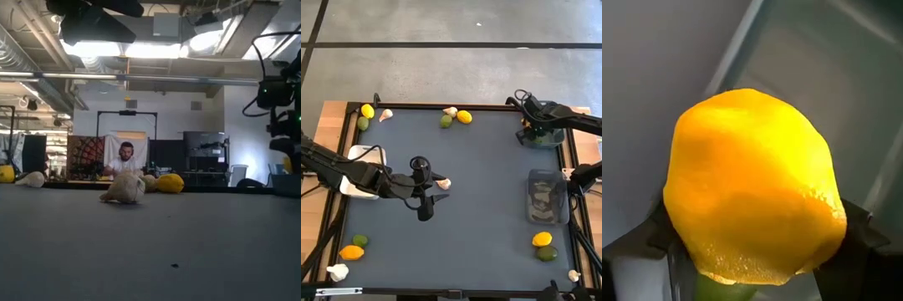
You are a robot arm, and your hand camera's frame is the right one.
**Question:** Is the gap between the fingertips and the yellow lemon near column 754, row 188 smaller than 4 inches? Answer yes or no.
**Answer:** Yes

